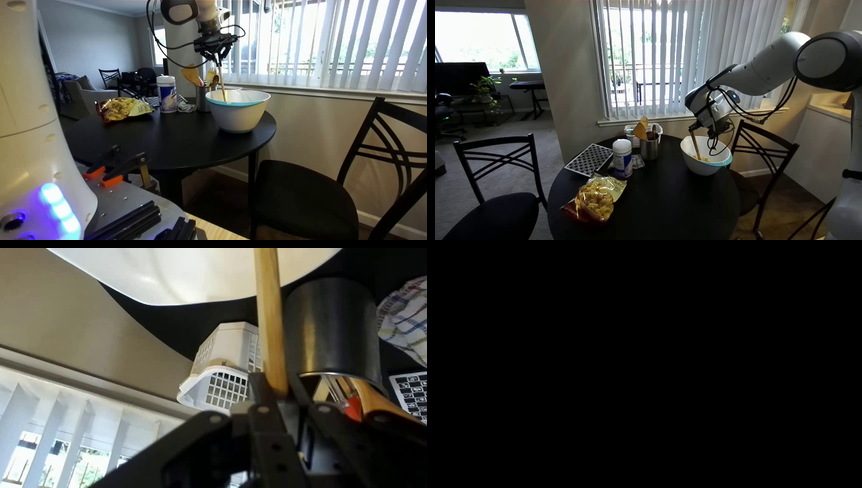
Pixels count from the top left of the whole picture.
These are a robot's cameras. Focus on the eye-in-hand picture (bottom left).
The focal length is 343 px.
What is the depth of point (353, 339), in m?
0.42
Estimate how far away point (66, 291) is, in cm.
71.6
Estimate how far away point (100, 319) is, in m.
0.73
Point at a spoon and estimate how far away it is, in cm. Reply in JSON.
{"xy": [268, 281], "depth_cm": 16.5}
